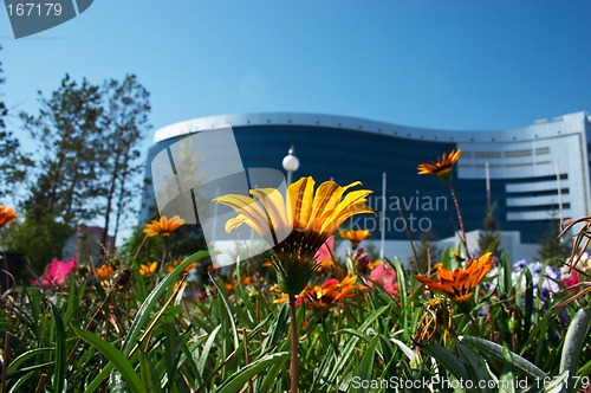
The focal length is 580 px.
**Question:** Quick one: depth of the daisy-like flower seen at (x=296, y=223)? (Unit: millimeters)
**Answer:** 310 mm.

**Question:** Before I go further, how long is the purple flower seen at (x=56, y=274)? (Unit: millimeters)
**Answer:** 51 mm.

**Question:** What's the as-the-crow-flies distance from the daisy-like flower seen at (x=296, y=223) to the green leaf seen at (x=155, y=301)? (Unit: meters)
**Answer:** 0.094 m.

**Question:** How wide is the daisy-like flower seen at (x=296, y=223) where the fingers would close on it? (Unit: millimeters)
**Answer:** 76 mm.

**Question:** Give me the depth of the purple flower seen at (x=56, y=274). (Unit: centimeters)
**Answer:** 60.7 cm.

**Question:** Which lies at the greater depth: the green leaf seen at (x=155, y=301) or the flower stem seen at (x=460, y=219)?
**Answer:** The flower stem.

